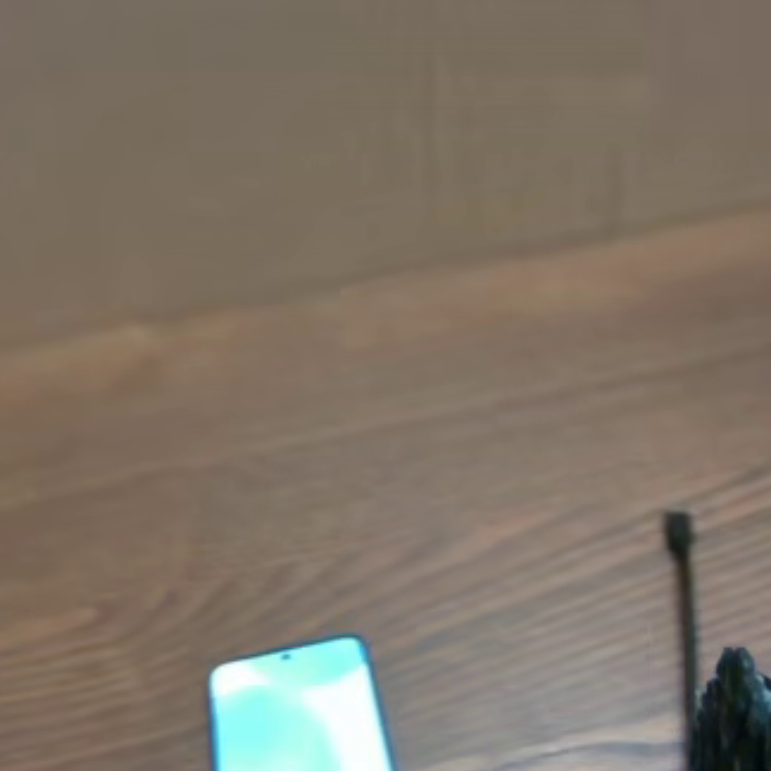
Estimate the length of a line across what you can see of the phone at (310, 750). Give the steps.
True span ≈ 7.4 cm
Edge pixels: (215, 758), (388, 745)
Span in pixels = √((388 - 215)² + (758 - 745)²) = 173 px
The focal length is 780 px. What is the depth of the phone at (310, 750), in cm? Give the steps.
Distance = focal length × true span / span in pixels = 780 × 7.4 / 173 = 33.4 cm
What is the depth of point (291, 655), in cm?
36.3
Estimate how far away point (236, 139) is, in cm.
51.8
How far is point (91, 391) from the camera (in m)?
0.53
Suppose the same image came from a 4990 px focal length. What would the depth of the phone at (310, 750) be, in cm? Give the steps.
Distance = focal length × true span / span in pixels = 4990 × 7.4 / 173 = 213.4 cm
